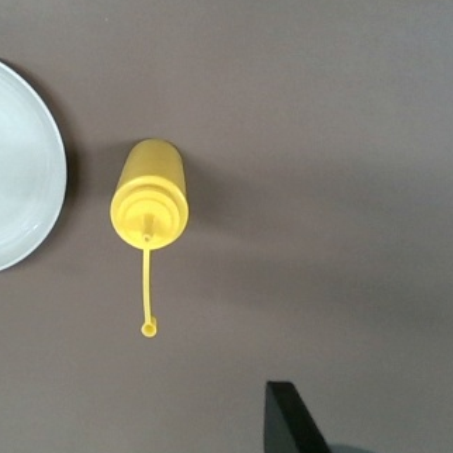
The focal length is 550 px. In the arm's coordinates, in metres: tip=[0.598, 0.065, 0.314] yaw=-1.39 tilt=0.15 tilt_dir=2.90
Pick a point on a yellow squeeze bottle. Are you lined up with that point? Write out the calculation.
Yellow squeeze bottle: pixel (148, 210)
Spot straight below the gripper: (143, 229)
Error right in the picture: about 0.003 m
Error up in the picture: about 0.012 m
Picture right, in the arm's axes = (cos(yaw), sin(yaw)) = (cos(-1.39), sin(-1.39)) = (0.180, -0.984)
Picture up, in the arm's axes = (-sin(yaw), cos(yaw)) = (0.984, 0.180)
Move = error right * picture right + error up * picture up = 0.003 * (0.180, -0.984) + 0.012 * (0.984, 0.180) = (0.012, -0.001) m
New position = tip + move = (0.598, 0.065) + (0.012, -0.001) = (0.610, 0.064) m
Distance to move = sqrt(0.012^2 + (-0.001)^2) = 0.012 m
Lined up (within 0.02 m)? 0.012 < 0.02, so yes
